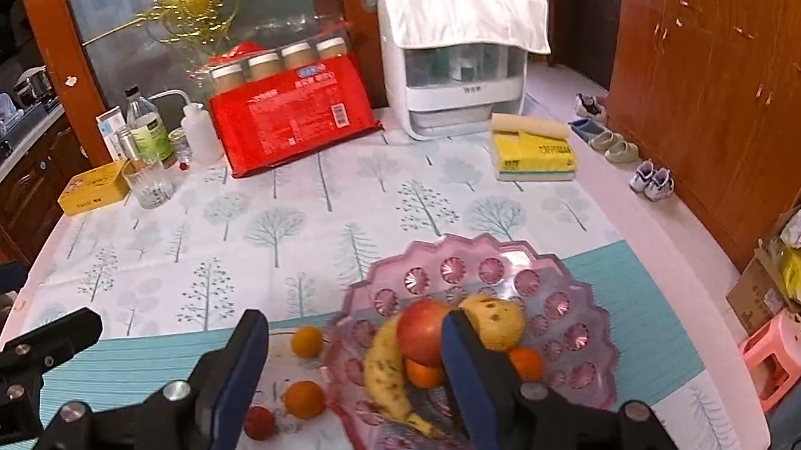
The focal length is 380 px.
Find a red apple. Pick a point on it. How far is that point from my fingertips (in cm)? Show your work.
Where the fingertips would meet: pixel (356, 322), depth ≈ 12.9 cm
Red apple: pixel (423, 327), depth ≈ 29.7 cm
Ahead = object depth - fingertip depth = 29.7 - 12.9 = 16.8 cm
Right of the fingertips ≈ 5.7 cm
Down from the fingertips ≈ 5.3 cm
Total distance = √(ahead² + right² + down²) = √(16.8² + 5.7² + 5.3²) = 18.5 cm
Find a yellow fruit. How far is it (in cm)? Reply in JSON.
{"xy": [496, 319], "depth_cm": 31.4}
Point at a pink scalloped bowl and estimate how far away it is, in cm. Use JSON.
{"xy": [482, 276], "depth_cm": 39.5}
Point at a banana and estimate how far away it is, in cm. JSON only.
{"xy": [387, 377], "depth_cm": 30.4}
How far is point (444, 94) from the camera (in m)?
0.601
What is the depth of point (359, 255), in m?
0.496
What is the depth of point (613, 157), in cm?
171.2
